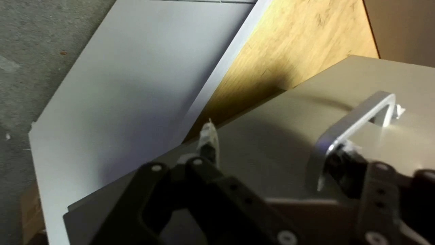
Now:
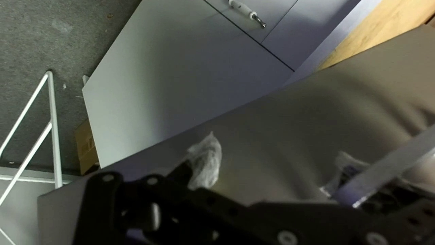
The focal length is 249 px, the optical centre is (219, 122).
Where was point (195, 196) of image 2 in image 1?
on the gripper
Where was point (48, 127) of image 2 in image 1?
out of view
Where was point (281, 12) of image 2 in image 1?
out of view
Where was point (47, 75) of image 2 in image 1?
out of view
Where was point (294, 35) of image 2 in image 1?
out of view
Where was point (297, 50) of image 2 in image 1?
out of view
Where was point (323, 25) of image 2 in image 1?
out of view
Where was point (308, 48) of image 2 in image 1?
out of view
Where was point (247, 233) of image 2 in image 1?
on the gripper
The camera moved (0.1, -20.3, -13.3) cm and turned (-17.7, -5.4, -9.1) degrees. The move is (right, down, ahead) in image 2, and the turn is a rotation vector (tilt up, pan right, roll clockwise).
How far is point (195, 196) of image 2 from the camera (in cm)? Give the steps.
Same point in image 1: it moves with the camera, so can't triangulate
Estimated depth ≈ 9.3 cm
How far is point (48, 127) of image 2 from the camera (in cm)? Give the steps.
Same point in image 1: out of view, so can't triangulate
Estimated depth ≈ 86.2 cm
